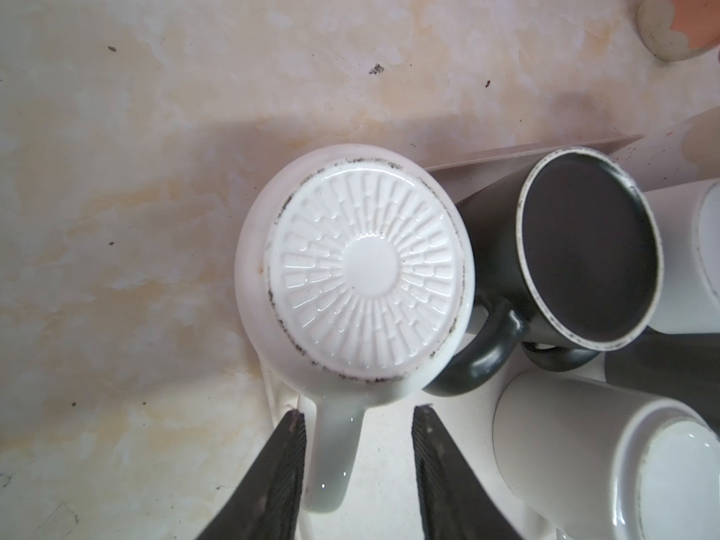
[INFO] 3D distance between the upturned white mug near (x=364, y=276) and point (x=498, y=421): 6.5 in
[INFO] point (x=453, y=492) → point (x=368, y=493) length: 5.6 in
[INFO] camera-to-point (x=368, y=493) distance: 7.3 in
